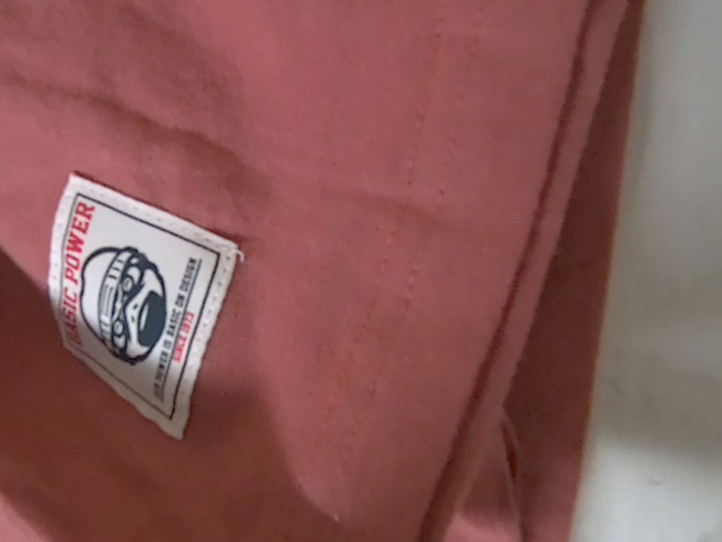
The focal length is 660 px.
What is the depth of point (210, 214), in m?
0.127
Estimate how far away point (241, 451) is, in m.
0.130
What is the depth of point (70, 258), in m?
0.141
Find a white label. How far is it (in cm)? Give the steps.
Location: (136, 267)
Endpoints: (102, 377), (157, 209)
Size in pixels = √((157 − 102)² + (377 − 209)²) = 177 px
Actual size ≈ 3.7 cm
Depth = focal length × actual size / size in pixels = 660 × 3.7 / 177 = 13.8 cm
